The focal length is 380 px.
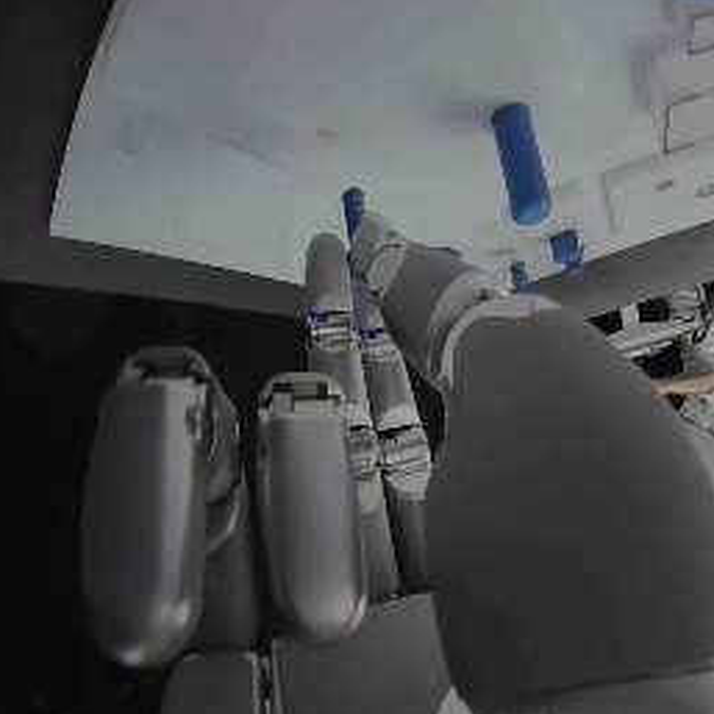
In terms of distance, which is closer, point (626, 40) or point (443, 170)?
point (626, 40)

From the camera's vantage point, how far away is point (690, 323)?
1104 mm

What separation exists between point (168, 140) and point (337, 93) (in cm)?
7.6

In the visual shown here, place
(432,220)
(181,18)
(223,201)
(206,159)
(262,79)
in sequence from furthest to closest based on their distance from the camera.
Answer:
1. (432,220)
2. (223,201)
3. (206,159)
4. (262,79)
5. (181,18)

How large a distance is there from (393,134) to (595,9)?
0.09m

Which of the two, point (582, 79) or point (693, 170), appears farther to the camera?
point (693, 170)

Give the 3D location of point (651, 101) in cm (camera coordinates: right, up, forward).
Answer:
(13.0, 10.1, 12.0)

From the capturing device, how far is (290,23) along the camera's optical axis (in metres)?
0.10

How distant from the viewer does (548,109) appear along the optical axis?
13.8 centimetres

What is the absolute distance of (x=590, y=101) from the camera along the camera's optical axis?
13.2 cm

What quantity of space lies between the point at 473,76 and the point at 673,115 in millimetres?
89

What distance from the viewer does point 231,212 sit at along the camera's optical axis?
0.653 feet

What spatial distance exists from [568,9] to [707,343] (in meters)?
1.57

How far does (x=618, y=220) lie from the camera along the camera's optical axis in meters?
0.23

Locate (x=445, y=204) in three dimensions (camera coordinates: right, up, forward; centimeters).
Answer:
(5.1, 7.4, 21.1)

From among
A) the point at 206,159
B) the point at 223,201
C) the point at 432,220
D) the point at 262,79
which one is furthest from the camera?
the point at 432,220

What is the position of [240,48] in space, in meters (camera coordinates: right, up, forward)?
(-0.040, 0.074, 0.100)

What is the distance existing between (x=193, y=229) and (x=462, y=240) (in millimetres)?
180

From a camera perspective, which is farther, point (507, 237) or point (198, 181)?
point (507, 237)

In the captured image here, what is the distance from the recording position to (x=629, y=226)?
0.809 feet

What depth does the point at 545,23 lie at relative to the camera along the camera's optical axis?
0.326 feet

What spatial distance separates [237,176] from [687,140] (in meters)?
0.22

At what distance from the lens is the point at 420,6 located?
9.6 centimetres
